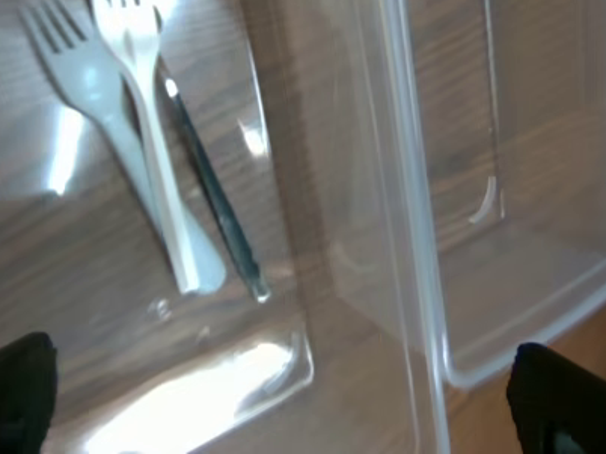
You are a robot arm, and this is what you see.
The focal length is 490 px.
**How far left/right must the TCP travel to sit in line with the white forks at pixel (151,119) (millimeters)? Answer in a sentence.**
The horizontal offset in the image from the tool tip to the white forks at pixel (151,119) is 65 millimetres left.

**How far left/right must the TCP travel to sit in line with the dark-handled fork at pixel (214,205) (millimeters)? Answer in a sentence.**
The horizontal offset in the image from the tool tip to the dark-handled fork at pixel (214,205) is 37 millimetres left.

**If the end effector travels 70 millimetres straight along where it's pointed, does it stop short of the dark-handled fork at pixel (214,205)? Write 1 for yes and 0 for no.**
1

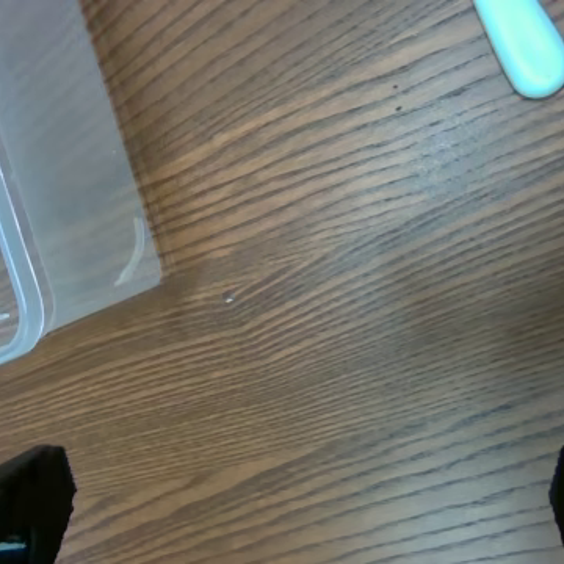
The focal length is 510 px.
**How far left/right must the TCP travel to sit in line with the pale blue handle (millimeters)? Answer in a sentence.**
The horizontal offset in the image from the tool tip to the pale blue handle is 83 millimetres right.

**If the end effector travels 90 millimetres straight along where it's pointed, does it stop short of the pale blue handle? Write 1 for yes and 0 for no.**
1

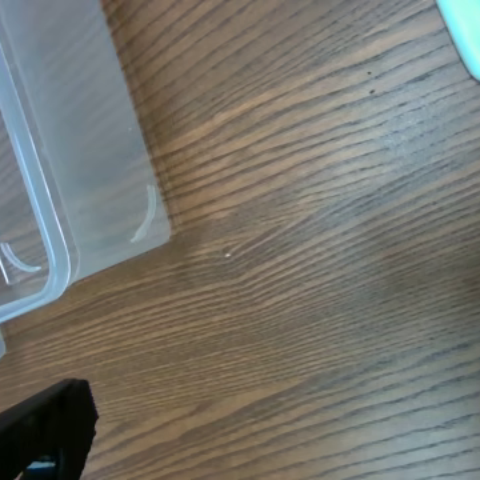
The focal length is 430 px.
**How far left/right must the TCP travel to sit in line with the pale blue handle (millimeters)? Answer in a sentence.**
The horizontal offset in the image from the tool tip to the pale blue handle is 82 millimetres right.

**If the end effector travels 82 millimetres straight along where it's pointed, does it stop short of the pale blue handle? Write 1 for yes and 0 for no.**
1

